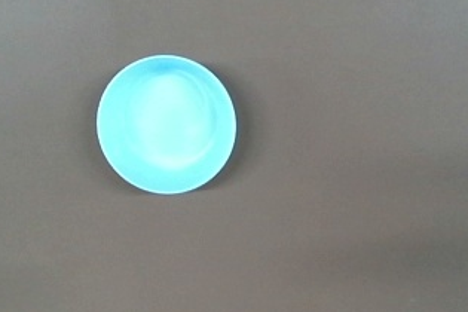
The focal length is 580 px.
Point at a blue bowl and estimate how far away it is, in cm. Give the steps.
Location: (165, 109)
Opposite edges: (97, 124), (235, 124)
Apparent span = 235 − 97 = 138 px
Physical span ≈ 12.2 cm
Depth = focal length × physical span ÷ apparent span = 580 × 12.2 ÷ 138 = 51.3 cm
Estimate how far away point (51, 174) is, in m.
0.552
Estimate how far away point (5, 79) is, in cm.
52.9
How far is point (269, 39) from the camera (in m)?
0.520
